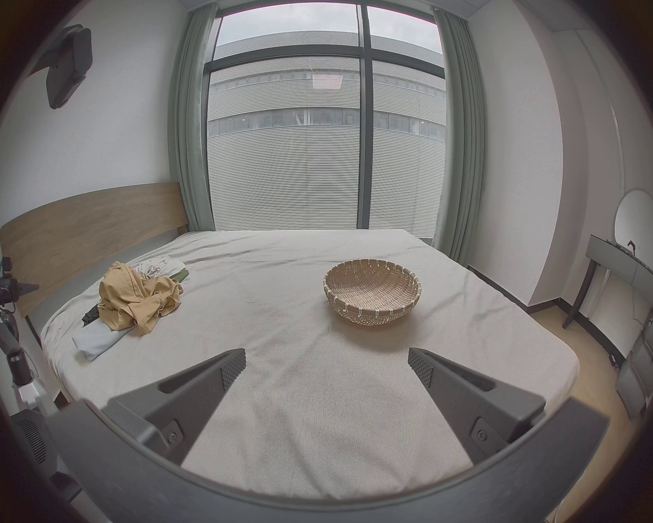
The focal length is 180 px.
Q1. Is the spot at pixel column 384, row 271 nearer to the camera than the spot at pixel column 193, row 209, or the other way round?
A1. the spot at pixel column 384, row 271

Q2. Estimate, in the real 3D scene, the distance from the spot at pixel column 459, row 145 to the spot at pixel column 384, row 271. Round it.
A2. roughly 147 centimeters

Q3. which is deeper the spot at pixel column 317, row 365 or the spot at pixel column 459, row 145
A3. the spot at pixel column 459, row 145

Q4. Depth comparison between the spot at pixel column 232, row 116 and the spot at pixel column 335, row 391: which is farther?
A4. the spot at pixel column 232, row 116

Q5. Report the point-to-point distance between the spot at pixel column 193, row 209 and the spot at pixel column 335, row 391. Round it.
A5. roughly 174 centimeters

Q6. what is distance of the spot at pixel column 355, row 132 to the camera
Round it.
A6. roughly 129 centimeters

